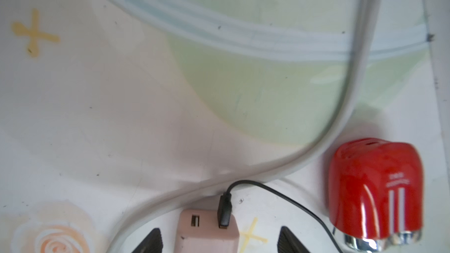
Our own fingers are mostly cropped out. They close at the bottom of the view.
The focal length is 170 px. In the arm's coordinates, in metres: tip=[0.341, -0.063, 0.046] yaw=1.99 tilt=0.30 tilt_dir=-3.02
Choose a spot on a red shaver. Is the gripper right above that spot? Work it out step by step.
Red shaver: at (376, 170)
Where the gripper would land: (219, 220)
Offset right in the picture ≈ 0.098 m
Offset up in the picture ≈ 0.032 m
Picture right, in the arm's axes = (cos(yaw), sin(yaw)) = (cos(1.99), sin(1.99)) = (-0.407, 0.913)
Picture up, in the arm's axes = (-sin(yaw), cos(yaw)) = (-0.913, -0.407)
Move = offset right × picture right + offset up × picture up = 0.098 × (-0.407, 0.913) + 0.032 × (-0.913, -0.407) = (-0.069, 0.076) m
Target = tip + move = (0.341, -0.063) + (-0.069, 0.076) = (0.272, 0.013) m
Length of the move = √((-0.069)² + 0.076²) = 0.103 m
Lined up (within 0.02 m)? 0.103 ≥ 0.02, so no
